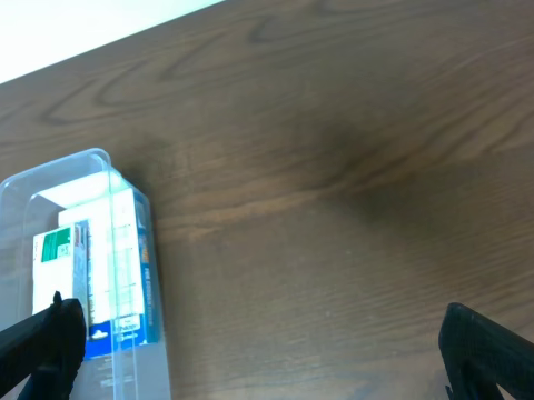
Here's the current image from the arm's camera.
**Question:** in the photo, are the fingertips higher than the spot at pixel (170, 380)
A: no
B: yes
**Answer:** B

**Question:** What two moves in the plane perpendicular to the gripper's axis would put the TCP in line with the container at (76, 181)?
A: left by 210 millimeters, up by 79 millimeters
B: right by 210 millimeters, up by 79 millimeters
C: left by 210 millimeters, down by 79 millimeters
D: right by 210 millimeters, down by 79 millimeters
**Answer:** C

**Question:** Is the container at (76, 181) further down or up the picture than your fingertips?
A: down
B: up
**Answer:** B

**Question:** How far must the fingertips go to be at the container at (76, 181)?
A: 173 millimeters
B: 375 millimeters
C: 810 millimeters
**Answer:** B

